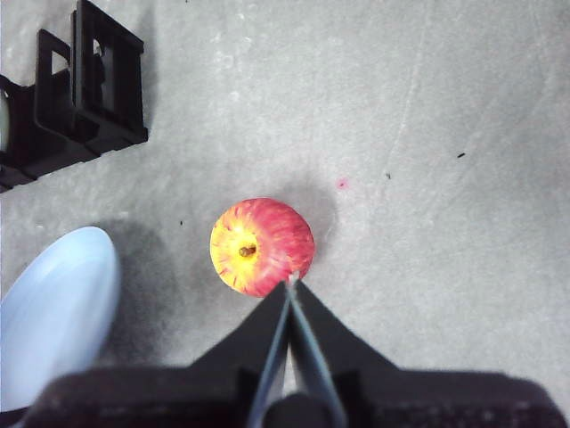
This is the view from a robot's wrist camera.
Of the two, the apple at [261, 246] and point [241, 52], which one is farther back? Point [241, 52].
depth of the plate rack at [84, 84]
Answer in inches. Roughly 14.1 in.
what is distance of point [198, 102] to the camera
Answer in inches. Roughly 15.8 in.
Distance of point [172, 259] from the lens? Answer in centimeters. Roughly 38.1 cm.
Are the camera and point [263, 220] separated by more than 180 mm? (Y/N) Y.
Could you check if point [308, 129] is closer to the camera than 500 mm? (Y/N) Y.
